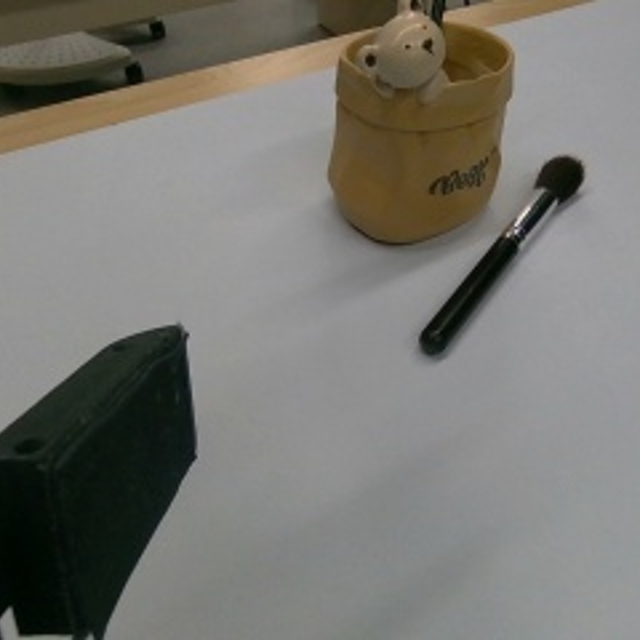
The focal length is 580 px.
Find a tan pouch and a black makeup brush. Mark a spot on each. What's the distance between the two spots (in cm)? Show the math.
Tan pouch: at (417, 140), depth ≈ 24.0 cm
Black makeup brush: at (492, 260), depth ≈ 25.9 cm
Offset across the image ≈ 5.9 cm
Depth offset = 25.9 − 24.0 = 1.9 cm
Total distance = √(offset across the image² + depth offset²) = √(5.9² + 1.9²) = 6.2 cm
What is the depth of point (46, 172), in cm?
32.3
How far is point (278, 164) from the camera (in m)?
0.33
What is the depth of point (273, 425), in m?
0.21
